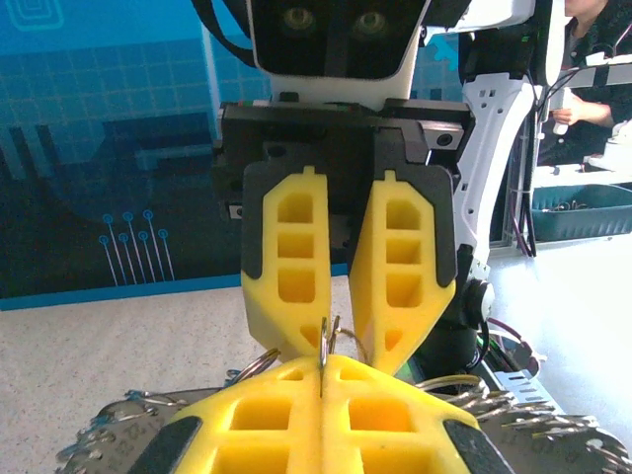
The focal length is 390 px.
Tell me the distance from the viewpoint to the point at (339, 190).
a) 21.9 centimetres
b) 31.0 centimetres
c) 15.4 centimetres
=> c) 15.4 centimetres
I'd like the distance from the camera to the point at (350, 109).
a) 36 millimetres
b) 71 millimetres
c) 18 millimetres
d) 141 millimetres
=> d) 141 millimetres
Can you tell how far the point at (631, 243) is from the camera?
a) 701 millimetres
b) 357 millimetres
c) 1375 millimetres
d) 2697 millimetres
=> a) 701 millimetres
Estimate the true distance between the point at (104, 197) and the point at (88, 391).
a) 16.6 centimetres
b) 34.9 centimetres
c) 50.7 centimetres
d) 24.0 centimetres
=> b) 34.9 centimetres
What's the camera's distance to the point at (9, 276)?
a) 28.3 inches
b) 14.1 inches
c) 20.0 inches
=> a) 28.3 inches
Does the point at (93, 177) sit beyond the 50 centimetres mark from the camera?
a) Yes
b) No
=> a) Yes
